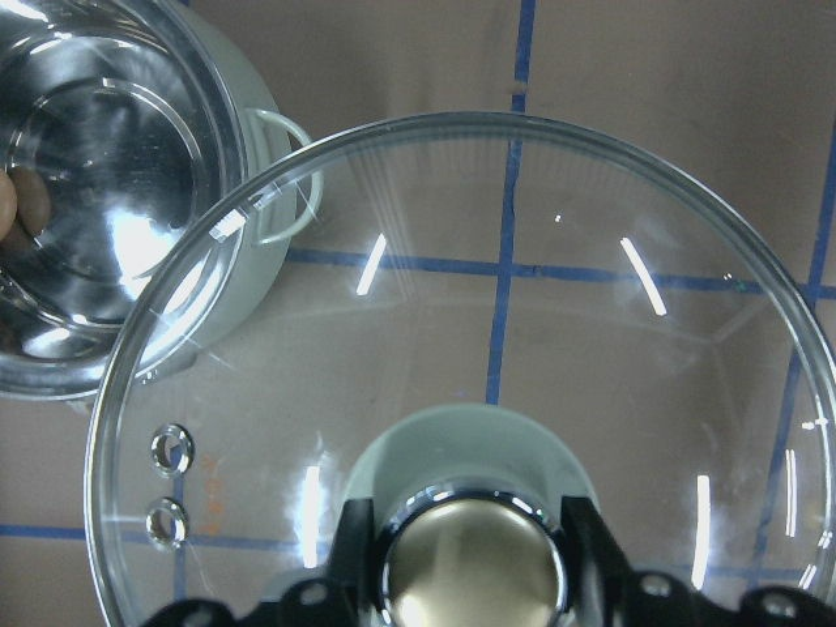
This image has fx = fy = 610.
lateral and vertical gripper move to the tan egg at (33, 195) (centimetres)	left 27; up 11
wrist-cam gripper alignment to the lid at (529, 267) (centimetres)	right 7; up 6
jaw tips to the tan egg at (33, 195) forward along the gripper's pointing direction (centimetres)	25
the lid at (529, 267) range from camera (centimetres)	45
